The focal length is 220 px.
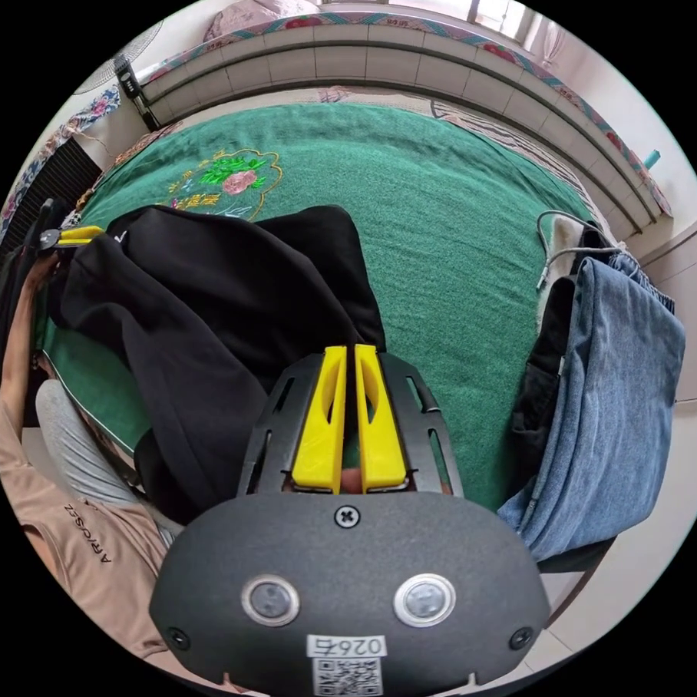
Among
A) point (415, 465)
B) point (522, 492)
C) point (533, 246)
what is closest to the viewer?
point (415, 465)

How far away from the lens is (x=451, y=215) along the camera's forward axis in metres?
0.272

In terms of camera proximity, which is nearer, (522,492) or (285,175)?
(522,492)

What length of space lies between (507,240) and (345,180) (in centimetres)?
27.3

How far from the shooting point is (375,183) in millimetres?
279

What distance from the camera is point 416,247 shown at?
0.850 feet

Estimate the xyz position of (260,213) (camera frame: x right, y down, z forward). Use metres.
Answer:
(-0.132, -0.201, 0.272)

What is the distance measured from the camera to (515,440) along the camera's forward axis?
0.645 ft

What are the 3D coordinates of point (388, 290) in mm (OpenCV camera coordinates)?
(47, -68, 247)

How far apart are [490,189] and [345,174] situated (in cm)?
27.4

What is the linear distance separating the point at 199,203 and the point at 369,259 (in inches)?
13.43

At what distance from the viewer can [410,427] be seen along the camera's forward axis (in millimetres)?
73

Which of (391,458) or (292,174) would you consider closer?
(391,458)

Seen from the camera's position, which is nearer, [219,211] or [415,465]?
[415,465]

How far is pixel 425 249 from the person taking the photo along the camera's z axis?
0.850 ft

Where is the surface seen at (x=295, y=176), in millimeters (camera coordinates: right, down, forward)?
(-88, -280, 283)

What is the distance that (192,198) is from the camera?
296 millimetres

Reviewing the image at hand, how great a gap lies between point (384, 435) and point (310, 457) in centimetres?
2.6

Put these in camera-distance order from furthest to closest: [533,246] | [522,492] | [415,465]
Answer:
[533,246], [522,492], [415,465]

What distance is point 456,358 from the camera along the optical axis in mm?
235

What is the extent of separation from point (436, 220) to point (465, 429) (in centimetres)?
28.6

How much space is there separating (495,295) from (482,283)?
0.080ft

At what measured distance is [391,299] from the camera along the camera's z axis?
0.245 m
